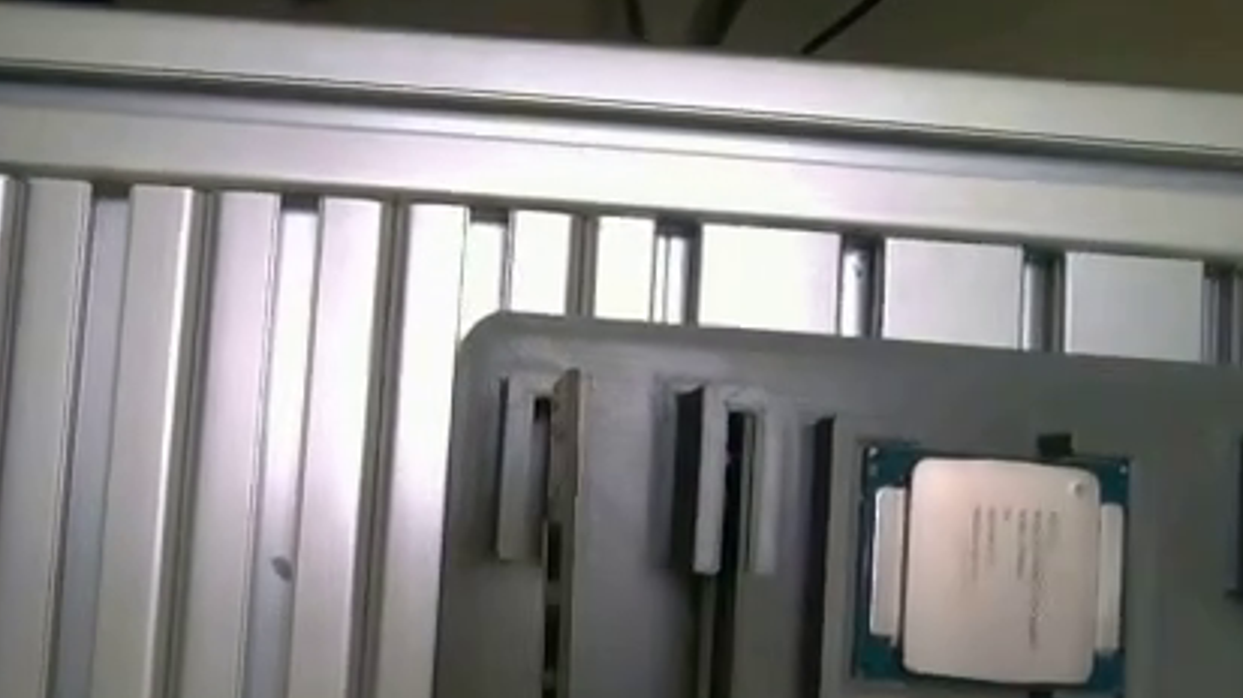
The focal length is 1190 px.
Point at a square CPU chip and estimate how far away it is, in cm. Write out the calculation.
Pixel: (988, 558)
Opposite edges: (862, 560), (1120, 577)
Size in the image = √((1120 − 862)² + (577 − 560)²) = 259 px
Actual size ≈ 5.0 cm
Depth = focal length × actual size ÷ size in the image = 1190 × 5.0 ÷ 259 = 23.0 cm
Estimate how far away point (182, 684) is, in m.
0.244
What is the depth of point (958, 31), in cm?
111.3
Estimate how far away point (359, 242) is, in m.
0.250
